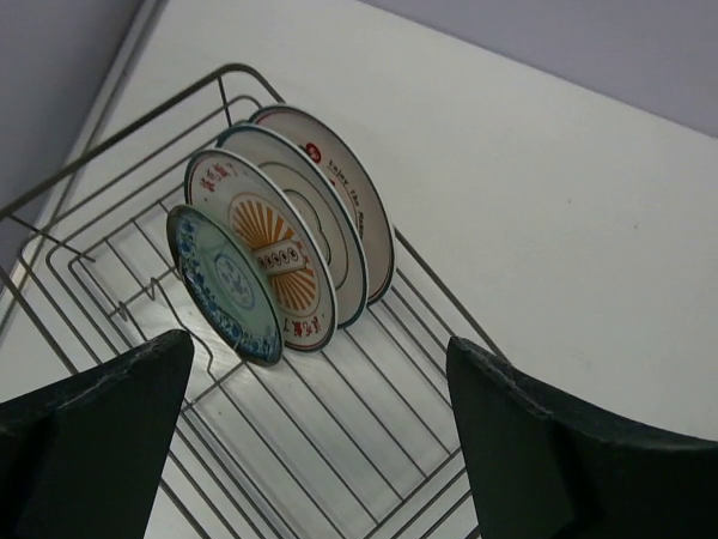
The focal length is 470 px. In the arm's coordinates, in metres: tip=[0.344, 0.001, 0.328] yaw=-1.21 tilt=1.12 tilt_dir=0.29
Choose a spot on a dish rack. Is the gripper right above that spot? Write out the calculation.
Dish rack: at (315, 464)
Where the gripper would land: (286, 384)
Offset right in the picture ≈ 0.029 m
Offset up in the picture ≈ -0.072 m
Picture right, in the arm's axes = (cos(yaw), sin(yaw)) = (cos(-1.21), sin(-1.21)) = (0.353, -0.936)
Picture up, in the arm's axes = (-sin(yaw), cos(yaw)) = (0.936, 0.353)
Move = offset right × picture right + offset up × picture up = 0.029 × (0.353, -0.936) + (-0.072) × (0.936, 0.353) = (-0.057, -0.053) m
New position = tip + move = (0.344, 0.001) + (-0.057, -0.053) = (0.287, -0.052) m
Length of the move = √((-0.057)² + (-0.053)²) = 0.078 m
Lined up (within 0.02 m)? 0.078 ≥ 0.02, so no
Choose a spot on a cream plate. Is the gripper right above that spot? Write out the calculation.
Cream plate: at (296, 125)
Where the gripper would land: (286, 384)
Offset right in the picture ≈ -0.003 m
Offset up in the picture ≈ 0.181 m
Picture right, in the arm's axes = (cos(yaw), sin(yaw)) = (cos(-1.21), sin(-1.21)) = (0.353, -0.936)
Picture up, in the arm's axes = (-sin(yaw), cos(yaw)) = (0.936, 0.353)
Move = offset right × picture right + offset up × picture up = -0.003 × (0.353, -0.936) + 0.181 × (0.936, 0.353) = (0.168, 0.067) m
New position = tip + move = (0.344, 0.001) + (0.168, 0.067) = (0.512, 0.068) m
Length of the move = √(0.168² + 0.067²) = 0.181 m
Lined up (within 0.02 m)? 0.181 ≥ 0.02, so no
